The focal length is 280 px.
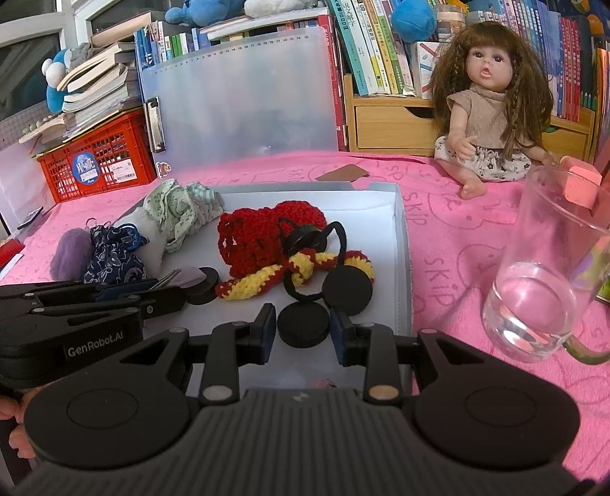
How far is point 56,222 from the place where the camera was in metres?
0.421

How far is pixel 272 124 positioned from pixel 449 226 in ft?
1.011

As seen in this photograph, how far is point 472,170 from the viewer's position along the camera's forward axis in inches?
11.48

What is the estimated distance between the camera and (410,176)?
338 millimetres

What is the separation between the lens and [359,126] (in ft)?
1.341

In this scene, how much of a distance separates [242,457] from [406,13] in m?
0.493

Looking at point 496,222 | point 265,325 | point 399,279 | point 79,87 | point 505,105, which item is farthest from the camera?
point 79,87

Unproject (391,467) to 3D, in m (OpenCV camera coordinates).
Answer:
(0.015, 0.037, 0.035)

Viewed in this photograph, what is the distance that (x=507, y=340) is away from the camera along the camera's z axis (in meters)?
0.131

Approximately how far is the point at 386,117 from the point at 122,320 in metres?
0.421

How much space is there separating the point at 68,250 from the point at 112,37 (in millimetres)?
481

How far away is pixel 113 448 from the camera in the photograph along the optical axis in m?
0.033

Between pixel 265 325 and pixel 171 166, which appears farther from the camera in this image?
pixel 171 166

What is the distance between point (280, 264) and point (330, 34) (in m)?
0.352

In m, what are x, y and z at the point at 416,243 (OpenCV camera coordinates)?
(0.100, 0.001, 0.234)

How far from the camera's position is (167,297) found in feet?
0.585

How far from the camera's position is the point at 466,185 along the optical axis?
28.4 cm

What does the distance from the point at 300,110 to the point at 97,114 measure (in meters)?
0.388

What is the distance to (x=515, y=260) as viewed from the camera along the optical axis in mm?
146

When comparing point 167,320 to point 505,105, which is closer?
point 167,320

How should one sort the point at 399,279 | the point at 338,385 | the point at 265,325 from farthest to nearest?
the point at 399,279 → the point at 338,385 → the point at 265,325

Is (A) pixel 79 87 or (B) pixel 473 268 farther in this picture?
(A) pixel 79 87

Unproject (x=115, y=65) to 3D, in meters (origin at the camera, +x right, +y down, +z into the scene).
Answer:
(-0.328, -0.313, 0.347)
